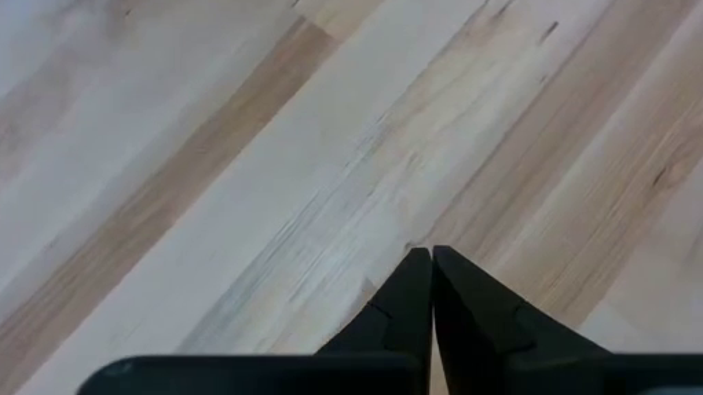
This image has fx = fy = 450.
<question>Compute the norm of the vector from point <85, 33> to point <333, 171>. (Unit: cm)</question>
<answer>17.4 cm</answer>
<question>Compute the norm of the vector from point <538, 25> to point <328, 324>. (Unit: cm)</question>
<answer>18.5 cm</answer>
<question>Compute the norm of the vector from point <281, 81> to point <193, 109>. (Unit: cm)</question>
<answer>4.9 cm</answer>
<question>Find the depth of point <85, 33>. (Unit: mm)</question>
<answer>269 mm</answer>
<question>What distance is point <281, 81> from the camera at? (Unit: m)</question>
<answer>0.240 m</answer>
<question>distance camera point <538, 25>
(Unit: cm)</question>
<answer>22.5 cm</answer>
